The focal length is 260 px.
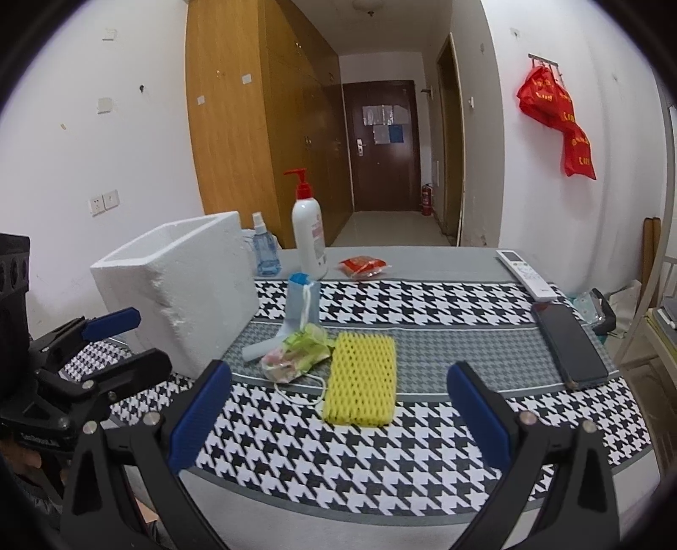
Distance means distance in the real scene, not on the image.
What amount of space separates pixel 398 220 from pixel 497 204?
7.351ft

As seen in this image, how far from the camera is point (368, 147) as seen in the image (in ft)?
11.15

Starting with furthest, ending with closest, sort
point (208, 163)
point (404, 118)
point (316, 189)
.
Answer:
point (404, 118) > point (316, 189) > point (208, 163)

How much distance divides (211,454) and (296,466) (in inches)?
3.42

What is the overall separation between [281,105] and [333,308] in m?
1.60

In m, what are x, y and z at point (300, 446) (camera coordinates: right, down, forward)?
(-0.035, 0.143, 0.201)

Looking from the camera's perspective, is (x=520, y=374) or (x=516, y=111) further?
(x=516, y=111)

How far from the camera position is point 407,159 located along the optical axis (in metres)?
3.38

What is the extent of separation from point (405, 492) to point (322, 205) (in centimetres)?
241.8

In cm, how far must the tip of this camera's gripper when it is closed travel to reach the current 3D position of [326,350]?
16.2

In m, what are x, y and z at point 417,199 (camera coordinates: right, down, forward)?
(1.197, -1.336, 3.657)

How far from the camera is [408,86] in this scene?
2.79m

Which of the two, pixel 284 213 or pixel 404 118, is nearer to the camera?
pixel 284 213

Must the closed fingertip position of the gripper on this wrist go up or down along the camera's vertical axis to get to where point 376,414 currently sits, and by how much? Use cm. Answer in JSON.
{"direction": "down", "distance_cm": 7.7}

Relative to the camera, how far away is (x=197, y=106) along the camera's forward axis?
1197mm

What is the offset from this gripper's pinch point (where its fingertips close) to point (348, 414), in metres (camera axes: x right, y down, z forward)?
(0.007, 0.078, 0.086)

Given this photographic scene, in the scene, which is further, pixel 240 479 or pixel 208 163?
pixel 208 163

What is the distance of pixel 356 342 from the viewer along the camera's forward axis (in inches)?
11.55

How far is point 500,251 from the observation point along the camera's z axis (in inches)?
18.68

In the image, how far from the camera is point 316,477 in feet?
0.57

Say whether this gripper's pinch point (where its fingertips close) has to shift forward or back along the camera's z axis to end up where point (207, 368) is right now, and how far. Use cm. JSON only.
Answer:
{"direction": "back", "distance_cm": 3.3}

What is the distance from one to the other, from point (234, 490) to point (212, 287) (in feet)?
0.75

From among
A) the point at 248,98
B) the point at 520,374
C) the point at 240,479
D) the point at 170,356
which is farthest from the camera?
the point at 248,98

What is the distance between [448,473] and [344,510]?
8.9cm

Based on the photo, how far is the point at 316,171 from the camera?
2.14m

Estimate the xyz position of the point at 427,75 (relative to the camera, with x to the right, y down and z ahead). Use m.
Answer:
(1.182, -2.826, 2.420)

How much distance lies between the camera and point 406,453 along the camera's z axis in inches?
7.25
